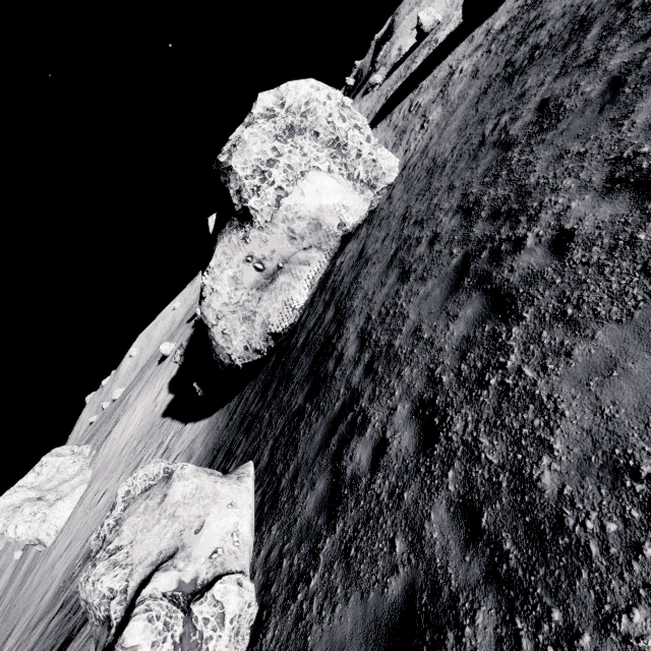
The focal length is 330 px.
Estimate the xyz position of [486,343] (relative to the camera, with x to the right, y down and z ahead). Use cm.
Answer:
(232, 26, 468)

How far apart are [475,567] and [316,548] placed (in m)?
2.84

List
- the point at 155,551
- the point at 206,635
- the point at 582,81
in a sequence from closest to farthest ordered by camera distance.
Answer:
the point at 206,635 → the point at 155,551 → the point at 582,81

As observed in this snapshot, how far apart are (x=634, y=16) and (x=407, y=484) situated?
1072 centimetres

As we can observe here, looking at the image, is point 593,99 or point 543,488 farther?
point 593,99

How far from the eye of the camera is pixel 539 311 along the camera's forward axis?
13.9 ft

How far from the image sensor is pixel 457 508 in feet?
11.5

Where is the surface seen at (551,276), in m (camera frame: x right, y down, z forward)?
(3.08, -0.67, 4.43)

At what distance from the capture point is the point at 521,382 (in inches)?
150

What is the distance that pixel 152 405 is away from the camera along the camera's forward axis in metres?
39.9

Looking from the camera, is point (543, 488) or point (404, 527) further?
point (404, 527)

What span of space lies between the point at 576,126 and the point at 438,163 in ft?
22.1

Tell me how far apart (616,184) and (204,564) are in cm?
857

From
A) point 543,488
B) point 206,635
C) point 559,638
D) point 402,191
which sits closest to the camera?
point 559,638

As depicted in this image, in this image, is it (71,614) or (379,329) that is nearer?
(379,329)

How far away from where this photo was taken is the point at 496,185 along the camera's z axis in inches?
295

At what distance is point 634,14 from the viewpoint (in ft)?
23.2

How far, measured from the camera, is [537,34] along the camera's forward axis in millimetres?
12086

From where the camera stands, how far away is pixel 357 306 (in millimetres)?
10531

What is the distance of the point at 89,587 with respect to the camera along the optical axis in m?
6.20

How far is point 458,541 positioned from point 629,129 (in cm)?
632

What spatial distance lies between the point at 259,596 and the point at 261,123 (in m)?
15.8

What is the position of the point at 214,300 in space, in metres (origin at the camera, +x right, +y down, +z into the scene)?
(-5.54, -1.24, 16.20)
